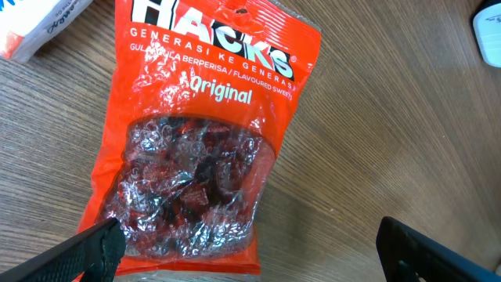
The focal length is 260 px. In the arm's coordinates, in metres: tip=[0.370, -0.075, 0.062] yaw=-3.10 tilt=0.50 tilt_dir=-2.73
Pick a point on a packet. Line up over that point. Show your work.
Packet: at (34, 19)
Where the gripper would land: (216, 191)
Gap right in the image: about -0.060 m
Gap up in the image: about 0.075 m
Image right, in the arm's axes = (cos(yaw), sin(yaw)) = (cos(-3.10), sin(-3.10)) = (-0.999, -0.042)
Image up, in the arm's axes = (-sin(yaw), cos(yaw)) = (0.042, -0.999)
Move = gap right * image right + gap up * image up = -0.060 * (-0.999, -0.042) + 0.075 * (0.042, -0.999) = (0.063, -0.072) m
Goal = tip + move = (0.370, -0.075) + (0.063, -0.072) = (0.433, -0.147) m
Distance to move = sqrt(0.063^2 + (-0.072)^2) = 0.096 m
Already lined up (within 0.02 m)? 0.096 >= 0.02, so no
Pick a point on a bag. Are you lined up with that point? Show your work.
Bag: at (216, 58)
Where the gripper would land: (216, 191)
Gap right in the image: about 0.004 m
Gap up in the image: about 0.063 m
Image right, in the arm's axes = (cos(yaw), sin(yaw)) = (cos(-3.10), sin(-3.10)) = (-0.999, -0.042)
Image up, in the arm's axes = (-sin(yaw), cos(yaw)) = (0.042, -0.999)
Move = gap right * image right + gap up * image up = 0.004 * (-0.999, -0.042) + 0.063 * (0.042, -0.999) = (-0.001, -0.063) m
Goal = tip + move = (0.370, -0.075) + (-0.001, -0.063) = (0.369, -0.138) m
Distance to move = sqrt((-0.001)^2 + (-0.063)^2) = 0.063 m
Lined up (within 0.02 m)? 0.063 >= 0.02, so no
